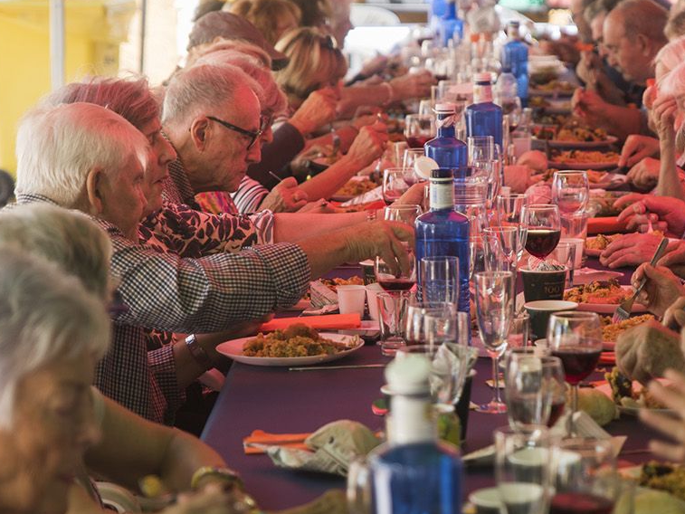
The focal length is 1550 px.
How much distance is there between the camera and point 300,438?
2521 mm

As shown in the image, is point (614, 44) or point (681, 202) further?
point (614, 44)

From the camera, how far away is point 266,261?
11.5 feet

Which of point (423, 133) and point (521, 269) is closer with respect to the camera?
point (521, 269)

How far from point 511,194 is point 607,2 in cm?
470

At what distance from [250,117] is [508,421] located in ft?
6.41

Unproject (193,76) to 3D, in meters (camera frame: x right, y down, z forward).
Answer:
(-0.41, -0.50, 4.33)

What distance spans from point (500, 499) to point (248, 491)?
0.64 metres

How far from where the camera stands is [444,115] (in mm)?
5869

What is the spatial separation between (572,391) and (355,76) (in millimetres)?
7416

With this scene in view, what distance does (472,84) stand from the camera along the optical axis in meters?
6.63

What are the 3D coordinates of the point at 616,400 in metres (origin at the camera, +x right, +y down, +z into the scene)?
(0.48, 0.25, 2.67)

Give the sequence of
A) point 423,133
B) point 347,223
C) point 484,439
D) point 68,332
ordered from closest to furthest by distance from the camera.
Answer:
point 68,332 < point 484,439 < point 347,223 < point 423,133

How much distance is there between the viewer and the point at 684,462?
222 centimetres

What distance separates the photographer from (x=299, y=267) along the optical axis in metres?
3.53

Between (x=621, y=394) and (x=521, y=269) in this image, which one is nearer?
(x=621, y=394)

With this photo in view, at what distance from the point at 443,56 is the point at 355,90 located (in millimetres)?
750

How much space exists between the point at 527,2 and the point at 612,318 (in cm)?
1220

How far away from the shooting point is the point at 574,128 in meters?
7.01

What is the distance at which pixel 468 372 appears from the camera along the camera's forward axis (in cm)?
240

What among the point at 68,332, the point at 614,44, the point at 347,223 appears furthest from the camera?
the point at 614,44

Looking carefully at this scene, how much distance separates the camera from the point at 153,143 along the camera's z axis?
12.8 feet

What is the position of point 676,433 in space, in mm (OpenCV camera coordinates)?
(421, 223, 1920)
